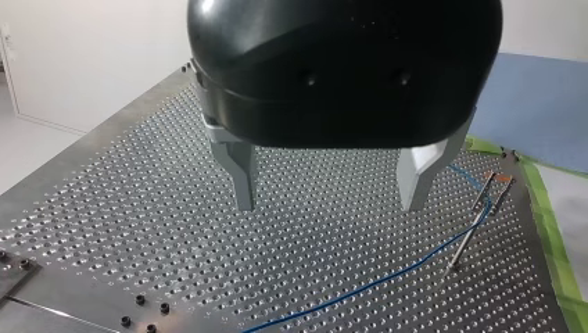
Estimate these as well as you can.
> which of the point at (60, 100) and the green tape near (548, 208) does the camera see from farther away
the point at (60, 100)
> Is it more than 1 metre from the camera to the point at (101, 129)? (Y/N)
N
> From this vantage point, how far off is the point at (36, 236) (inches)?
about 20.8 inches
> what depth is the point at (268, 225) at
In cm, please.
about 62.4 centimetres
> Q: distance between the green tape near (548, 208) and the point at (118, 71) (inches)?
about 59.4 inches
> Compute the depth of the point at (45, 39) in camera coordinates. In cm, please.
about 163.1 centimetres
